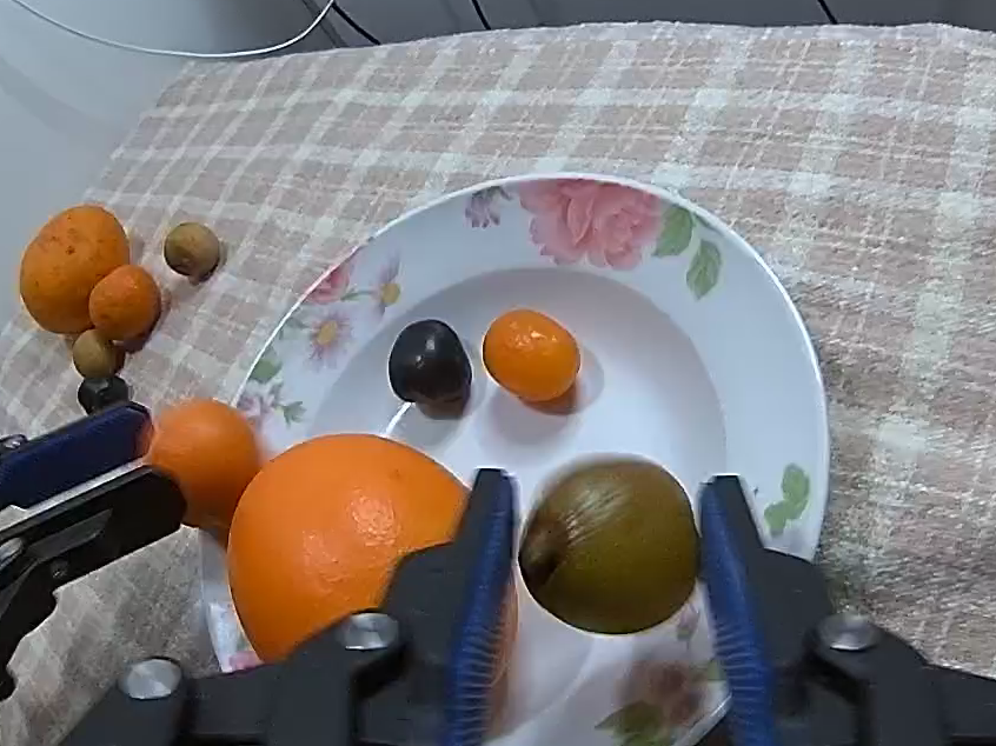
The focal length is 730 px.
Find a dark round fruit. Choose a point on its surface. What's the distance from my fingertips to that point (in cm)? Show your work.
Where the fingertips would meet: pixel (606, 512), depth ≈ 12.9 cm
Dark round fruit: pixel (427, 367), depth ≈ 20.6 cm
Ahead = object depth - fingertip depth = 20.6 - 12.9 = 7.7 cm
Right of the fingertips ≈ -5.1 cm
Down from the fingertips ≈ -2.0 cm
Distance = √(ahead² + right² + down²) = √(7.7² + (-5.1)² + (-2.0)²) = 9.4 cm
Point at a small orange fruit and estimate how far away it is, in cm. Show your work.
Location: (532, 357)
Edges: (490, 328), (573, 383)
Span in the image = √((573 - 490)² + (383 - 328)²) = 100 px
True span ≈ 2.8 cm
Depth = focal length · true span / span in the image = 730 · 2.8 / 100 = 20.4 cm
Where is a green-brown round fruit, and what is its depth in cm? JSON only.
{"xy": [610, 543], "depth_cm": 10.9}
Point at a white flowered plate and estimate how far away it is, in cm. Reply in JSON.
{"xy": [702, 378], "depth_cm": 17.9}
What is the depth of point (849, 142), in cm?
22.6
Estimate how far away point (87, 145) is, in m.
0.45
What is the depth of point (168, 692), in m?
0.06
